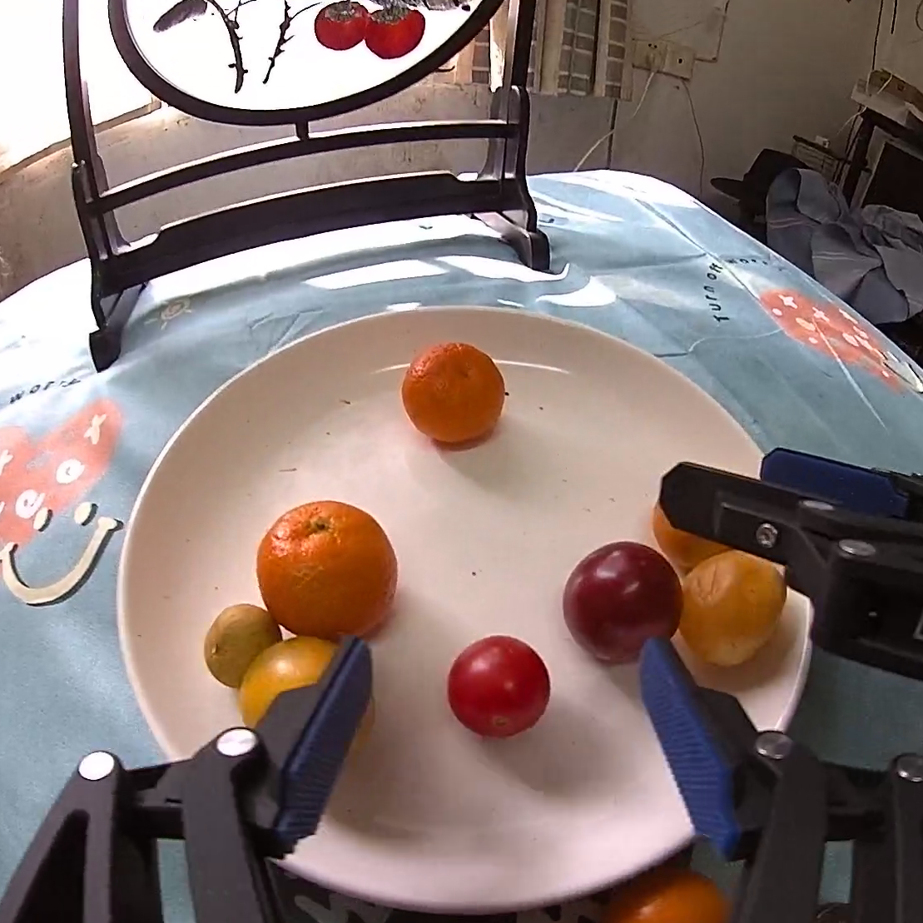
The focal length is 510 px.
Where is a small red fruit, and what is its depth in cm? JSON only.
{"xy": [498, 687], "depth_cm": 13.4}
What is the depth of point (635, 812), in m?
0.13
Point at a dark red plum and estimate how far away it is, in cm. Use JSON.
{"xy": [622, 601], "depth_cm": 14.8}
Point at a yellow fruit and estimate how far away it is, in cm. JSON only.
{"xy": [733, 607], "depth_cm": 14.6}
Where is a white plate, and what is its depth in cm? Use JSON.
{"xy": [305, 448], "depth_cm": 21.8}
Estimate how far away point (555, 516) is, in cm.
20.7
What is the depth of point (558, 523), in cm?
20.4
